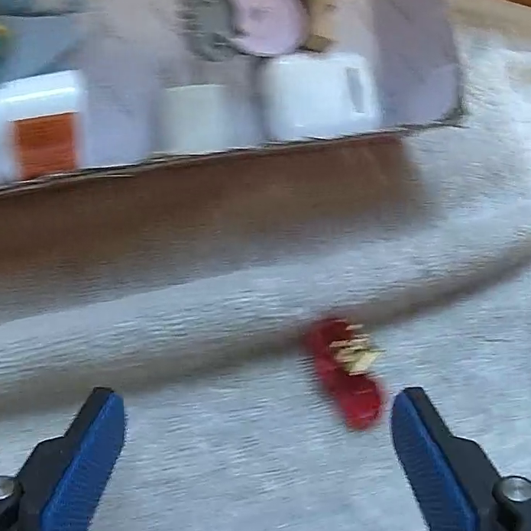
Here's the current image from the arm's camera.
**Determine the physical width of the small red toy. Measure in centimetres.**
around 2.2 cm

**What is the distance between the camera and the cardboard box, in centimetres?**
around 18.8 cm

**Estimate the true distance between the cardboard box at column 124, row 121 and the small red toy at column 342, row 378. Measure in centimetres.**
around 13.7 cm

